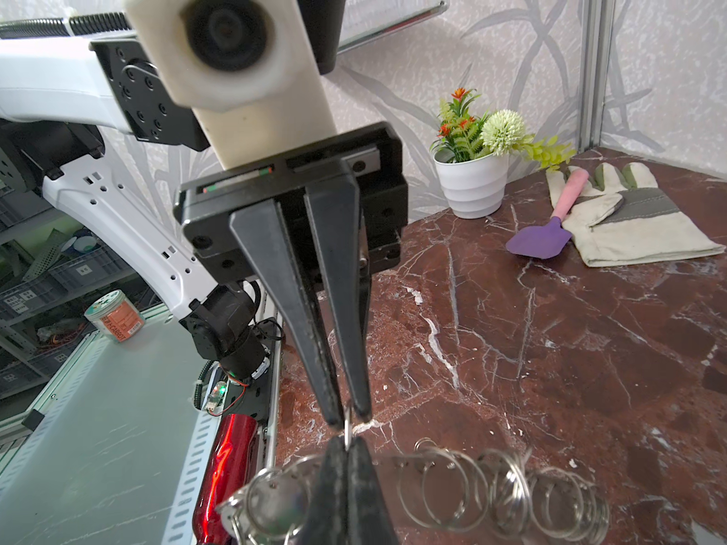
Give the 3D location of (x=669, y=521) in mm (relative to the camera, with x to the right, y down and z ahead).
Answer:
(220, 169, 237)

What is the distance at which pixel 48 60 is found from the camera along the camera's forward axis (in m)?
0.198

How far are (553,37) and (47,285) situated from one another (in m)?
2.690

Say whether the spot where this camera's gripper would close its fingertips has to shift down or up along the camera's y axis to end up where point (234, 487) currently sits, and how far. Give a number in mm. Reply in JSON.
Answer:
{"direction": "down", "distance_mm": 162}

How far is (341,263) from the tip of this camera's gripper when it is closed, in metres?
0.056

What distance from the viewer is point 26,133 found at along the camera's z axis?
0.905 ft

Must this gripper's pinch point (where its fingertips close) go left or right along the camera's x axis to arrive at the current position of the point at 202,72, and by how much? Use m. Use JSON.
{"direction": "left", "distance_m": 0.034}

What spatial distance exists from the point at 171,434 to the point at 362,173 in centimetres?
48.1

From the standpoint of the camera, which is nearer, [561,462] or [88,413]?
[561,462]

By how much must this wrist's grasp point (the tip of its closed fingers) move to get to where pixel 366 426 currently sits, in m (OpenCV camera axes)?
(0.010, 0.117, 0.263)

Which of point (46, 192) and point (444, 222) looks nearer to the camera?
point (46, 192)

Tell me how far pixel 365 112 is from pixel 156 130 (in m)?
0.502

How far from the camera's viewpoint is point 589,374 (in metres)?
0.331

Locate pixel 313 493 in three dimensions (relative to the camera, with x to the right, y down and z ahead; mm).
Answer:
(-12, 48, 69)

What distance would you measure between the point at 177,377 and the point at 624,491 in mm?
598

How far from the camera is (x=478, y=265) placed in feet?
1.667

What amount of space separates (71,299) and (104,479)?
2.132m

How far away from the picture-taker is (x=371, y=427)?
0.353 m

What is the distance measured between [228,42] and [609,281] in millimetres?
484

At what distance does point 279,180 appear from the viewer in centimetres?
12.2

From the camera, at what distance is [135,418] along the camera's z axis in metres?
0.476

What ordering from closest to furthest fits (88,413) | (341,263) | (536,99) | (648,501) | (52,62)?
(341,263) → (52,62) → (648,501) → (88,413) → (536,99)

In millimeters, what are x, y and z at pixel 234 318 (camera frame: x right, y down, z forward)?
(-173, 57, 396)

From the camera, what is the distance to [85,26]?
0.214m

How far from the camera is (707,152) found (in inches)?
21.09

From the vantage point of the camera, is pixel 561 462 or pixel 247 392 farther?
pixel 247 392

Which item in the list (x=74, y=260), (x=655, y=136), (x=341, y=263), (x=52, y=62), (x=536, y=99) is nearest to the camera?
(x=341, y=263)
